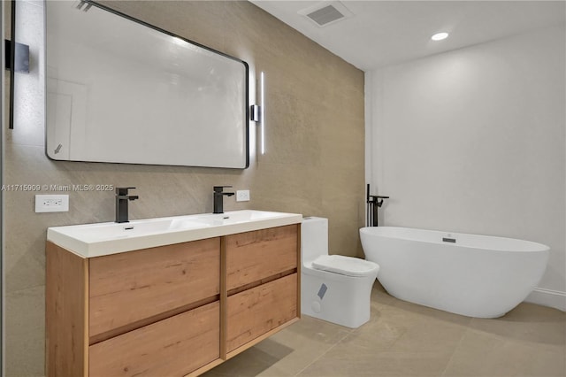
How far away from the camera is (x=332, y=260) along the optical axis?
9.27 feet

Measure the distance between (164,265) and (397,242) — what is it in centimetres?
220

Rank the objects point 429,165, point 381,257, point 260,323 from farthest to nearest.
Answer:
point 429,165 → point 381,257 → point 260,323

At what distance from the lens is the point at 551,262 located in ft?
9.86

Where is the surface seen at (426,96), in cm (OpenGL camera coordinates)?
(161, 102, -371)

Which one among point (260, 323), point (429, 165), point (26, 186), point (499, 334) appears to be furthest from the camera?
point (429, 165)

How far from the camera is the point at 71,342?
1.35 meters

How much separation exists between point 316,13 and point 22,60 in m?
2.11

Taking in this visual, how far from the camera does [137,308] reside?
4.48 ft

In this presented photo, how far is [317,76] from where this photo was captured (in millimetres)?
3385

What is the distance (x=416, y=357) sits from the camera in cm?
212

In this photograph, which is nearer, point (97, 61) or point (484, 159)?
point (97, 61)

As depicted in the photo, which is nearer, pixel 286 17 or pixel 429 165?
pixel 286 17

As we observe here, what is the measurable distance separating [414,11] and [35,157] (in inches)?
113

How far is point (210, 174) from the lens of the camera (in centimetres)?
236

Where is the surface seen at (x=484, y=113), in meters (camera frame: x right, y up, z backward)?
(2.02, 0.75, -3.33)

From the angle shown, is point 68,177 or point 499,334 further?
point 499,334

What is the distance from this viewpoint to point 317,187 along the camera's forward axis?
3379 mm

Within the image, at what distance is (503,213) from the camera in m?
3.22

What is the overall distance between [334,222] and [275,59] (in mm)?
1782

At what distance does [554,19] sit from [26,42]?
3.89 meters

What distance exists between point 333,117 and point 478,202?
172 centimetres

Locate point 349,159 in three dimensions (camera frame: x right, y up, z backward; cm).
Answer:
(78, 34, -389)
